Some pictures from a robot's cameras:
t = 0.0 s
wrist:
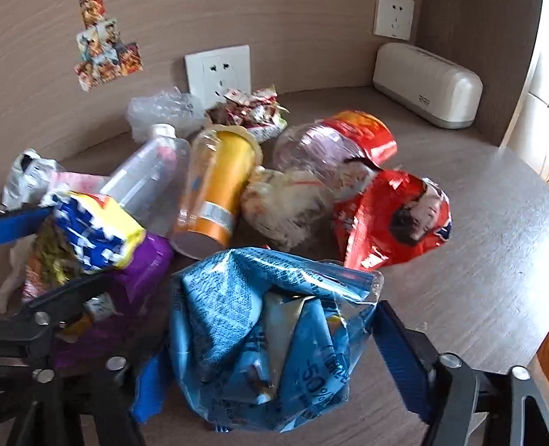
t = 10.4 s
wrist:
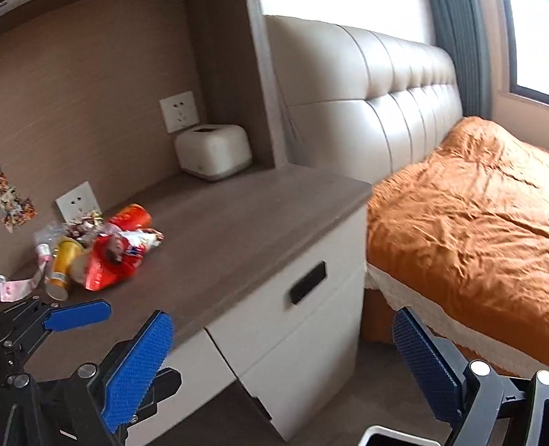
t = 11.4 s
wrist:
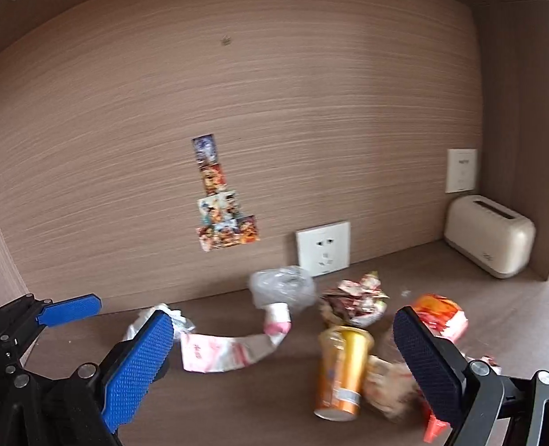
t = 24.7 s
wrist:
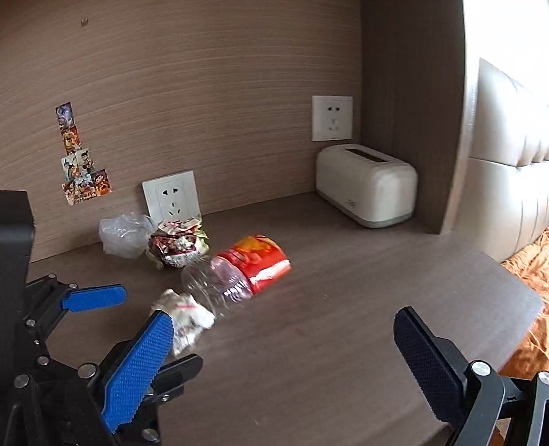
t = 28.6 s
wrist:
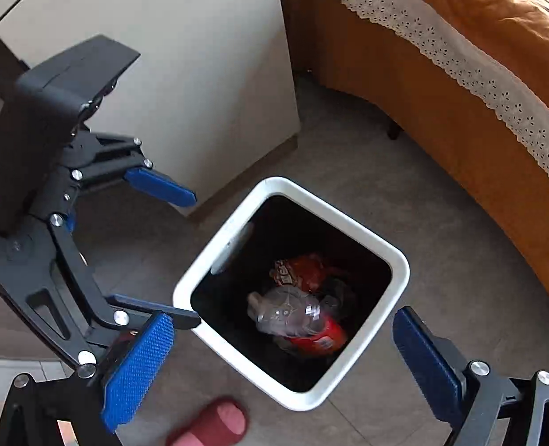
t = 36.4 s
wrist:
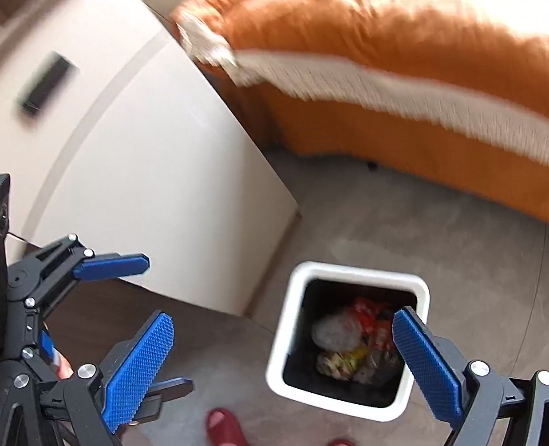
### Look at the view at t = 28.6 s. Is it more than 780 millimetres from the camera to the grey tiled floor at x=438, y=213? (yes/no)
No.

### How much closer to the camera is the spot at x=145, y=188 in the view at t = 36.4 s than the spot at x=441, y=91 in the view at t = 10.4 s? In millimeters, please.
880 millimetres.

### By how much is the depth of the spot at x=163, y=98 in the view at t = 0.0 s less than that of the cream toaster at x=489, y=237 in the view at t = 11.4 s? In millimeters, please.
78 millimetres.

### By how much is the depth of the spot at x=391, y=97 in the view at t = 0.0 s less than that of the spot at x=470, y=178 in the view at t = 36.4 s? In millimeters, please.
79 millimetres.

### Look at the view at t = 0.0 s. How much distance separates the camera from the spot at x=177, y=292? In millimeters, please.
~84 millimetres.

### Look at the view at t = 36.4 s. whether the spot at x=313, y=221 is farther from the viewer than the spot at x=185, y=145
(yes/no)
Yes.

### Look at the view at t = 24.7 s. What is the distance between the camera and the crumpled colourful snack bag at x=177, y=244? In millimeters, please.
~310 millimetres.

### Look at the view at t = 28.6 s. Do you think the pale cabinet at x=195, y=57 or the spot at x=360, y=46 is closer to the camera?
The pale cabinet at x=195, y=57.

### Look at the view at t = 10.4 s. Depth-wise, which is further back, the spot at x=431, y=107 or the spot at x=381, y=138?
The spot at x=431, y=107.

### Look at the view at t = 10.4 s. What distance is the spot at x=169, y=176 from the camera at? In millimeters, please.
~609 millimetres.

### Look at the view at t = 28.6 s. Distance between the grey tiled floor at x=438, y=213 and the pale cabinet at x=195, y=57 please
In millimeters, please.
~596 millimetres.

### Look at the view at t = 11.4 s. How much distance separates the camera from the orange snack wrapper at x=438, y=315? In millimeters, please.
~252 millimetres.

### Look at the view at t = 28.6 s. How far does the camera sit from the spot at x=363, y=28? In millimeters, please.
~372 millimetres.

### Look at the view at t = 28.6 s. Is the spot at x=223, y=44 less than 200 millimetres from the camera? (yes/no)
No.

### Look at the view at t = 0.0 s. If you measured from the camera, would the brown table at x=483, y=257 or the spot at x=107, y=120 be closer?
The brown table at x=483, y=257.

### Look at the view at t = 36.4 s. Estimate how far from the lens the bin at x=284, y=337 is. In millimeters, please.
~385 millimetres.

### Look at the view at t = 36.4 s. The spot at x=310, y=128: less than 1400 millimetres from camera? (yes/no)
Yes.

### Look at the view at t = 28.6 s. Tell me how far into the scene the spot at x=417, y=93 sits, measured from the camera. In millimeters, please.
~402 millimetres.

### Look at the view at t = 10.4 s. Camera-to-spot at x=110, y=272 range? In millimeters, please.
~287 millimetres.

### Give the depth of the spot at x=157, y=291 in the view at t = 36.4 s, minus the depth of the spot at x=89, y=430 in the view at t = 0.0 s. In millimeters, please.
327 millimetres.

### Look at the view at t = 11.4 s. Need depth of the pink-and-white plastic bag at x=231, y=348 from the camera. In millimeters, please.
~308 millimetres.

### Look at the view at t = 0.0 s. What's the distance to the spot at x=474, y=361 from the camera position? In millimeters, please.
~119 millimetres.

